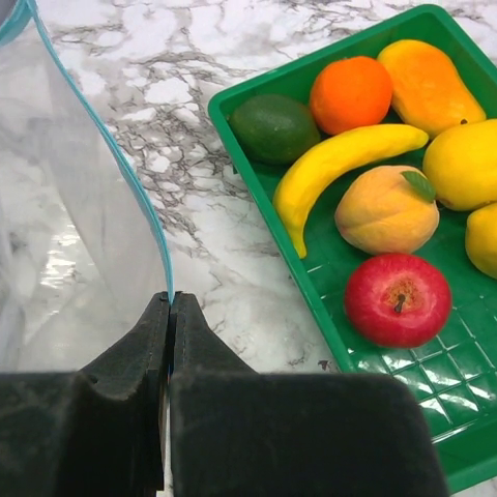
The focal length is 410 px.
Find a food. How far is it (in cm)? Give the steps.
Position in the image: (388, 207)
Endpoints: (385, 165), (388, 251)
Size in pixels = √((388 − 385)² + (251 − 165)²) = 86 px
Actual size ≈ 7.1 cm
Distance = focal length × actual size / size in pixels = 410 × 7.1 / 86 = 33.8 cm
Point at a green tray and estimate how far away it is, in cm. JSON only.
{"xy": [481, 435], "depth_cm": 31.0}
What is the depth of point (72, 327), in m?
0.402
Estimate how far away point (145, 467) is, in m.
0.064
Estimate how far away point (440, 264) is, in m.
0.366
